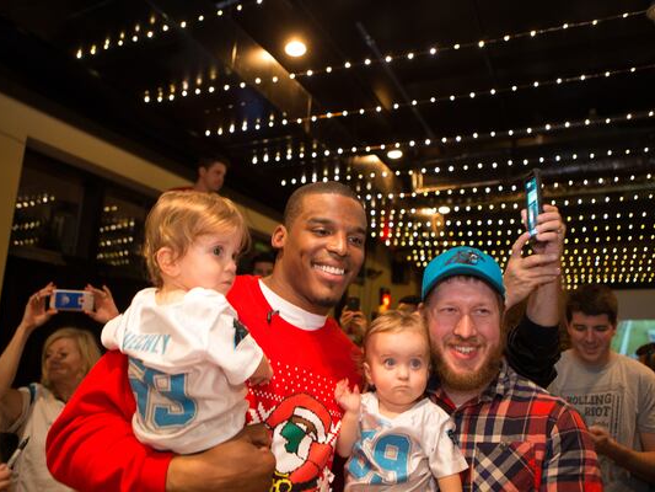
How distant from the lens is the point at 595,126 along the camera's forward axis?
3602 millimetres

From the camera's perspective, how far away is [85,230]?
6066 mm

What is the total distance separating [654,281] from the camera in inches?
158

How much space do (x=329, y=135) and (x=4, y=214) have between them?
2691mm

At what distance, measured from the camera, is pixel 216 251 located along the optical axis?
1.74 meters

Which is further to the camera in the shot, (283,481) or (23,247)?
(23,247)

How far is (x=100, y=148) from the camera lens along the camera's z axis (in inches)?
227

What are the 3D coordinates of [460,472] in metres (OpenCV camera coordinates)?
(0.40, 0.68, 1.77)

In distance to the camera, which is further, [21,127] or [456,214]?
[21,127]

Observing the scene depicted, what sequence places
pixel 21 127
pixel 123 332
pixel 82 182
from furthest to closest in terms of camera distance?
pixel 82 182
pixel 21 127
pixel 123 332

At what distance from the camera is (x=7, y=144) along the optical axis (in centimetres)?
487

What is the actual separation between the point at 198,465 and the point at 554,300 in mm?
1290

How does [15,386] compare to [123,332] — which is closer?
[123,332]

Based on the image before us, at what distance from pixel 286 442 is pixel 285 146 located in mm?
3780

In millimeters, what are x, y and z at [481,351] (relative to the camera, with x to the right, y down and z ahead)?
(486, 332, 1871)

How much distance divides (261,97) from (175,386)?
3409 mm

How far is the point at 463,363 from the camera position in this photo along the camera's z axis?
1.87 metres

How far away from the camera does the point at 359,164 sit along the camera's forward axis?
480 centimetres

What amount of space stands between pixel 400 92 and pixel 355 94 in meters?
0.51

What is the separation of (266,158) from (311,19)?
58.0 inches

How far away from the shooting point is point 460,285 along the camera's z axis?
1965 millimetres

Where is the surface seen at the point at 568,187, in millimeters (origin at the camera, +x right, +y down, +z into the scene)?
(1504, -365, 3688)

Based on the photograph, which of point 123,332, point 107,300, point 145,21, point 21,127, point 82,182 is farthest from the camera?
point 82,182
